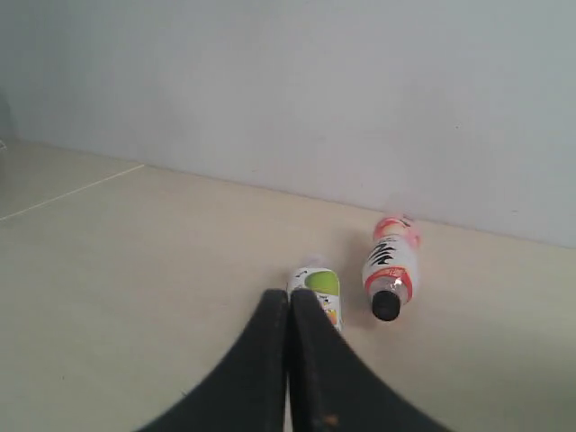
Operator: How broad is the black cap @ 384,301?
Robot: Just about 3.0 cm.
